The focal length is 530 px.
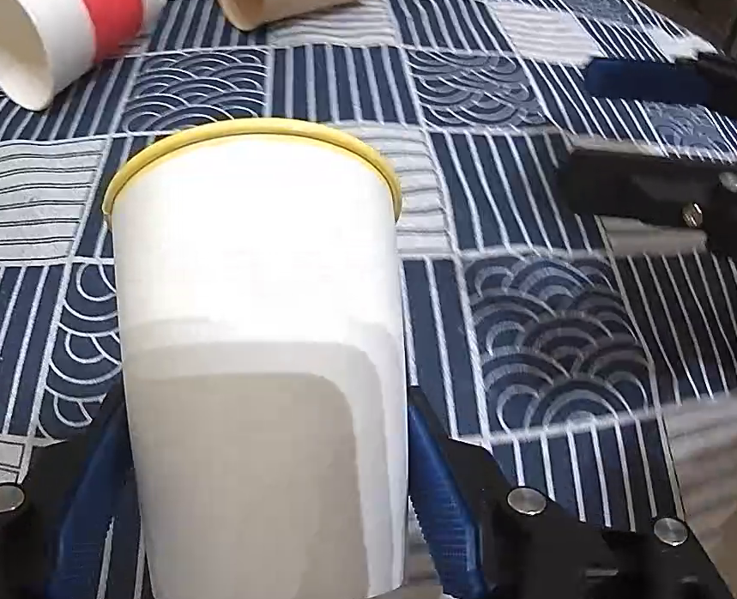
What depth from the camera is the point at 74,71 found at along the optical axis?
0.214 metres

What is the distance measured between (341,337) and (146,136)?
179 millimetres

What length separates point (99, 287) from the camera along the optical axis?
0.176 m

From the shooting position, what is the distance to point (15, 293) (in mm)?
169

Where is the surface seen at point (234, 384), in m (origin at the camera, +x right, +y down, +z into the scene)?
(-0.022, 0.014, 0.085)

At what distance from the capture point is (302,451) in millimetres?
85

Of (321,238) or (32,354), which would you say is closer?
(321,238)

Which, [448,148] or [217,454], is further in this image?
[448,148]

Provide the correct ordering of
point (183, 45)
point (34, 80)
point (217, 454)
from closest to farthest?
point (217, 454) → point (34, 80) → point (183, 45)

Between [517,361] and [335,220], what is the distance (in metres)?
0.110

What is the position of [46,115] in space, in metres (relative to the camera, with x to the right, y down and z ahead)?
(-0.163, -0.095, 0.222)

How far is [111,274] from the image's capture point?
179 mm

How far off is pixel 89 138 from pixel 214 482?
7.96 inches

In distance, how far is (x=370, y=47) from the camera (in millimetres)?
275

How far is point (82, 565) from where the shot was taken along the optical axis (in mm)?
68

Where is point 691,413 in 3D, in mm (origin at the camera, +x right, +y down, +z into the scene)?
(132, 46, 179)

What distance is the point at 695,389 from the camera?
18.5cm

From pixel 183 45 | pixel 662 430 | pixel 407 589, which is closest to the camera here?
pixel 407 589

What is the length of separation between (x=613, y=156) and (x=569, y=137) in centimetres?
14.1

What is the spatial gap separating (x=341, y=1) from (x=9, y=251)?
0.773 feet

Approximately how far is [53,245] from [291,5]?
0.183m

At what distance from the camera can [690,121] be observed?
0.287m
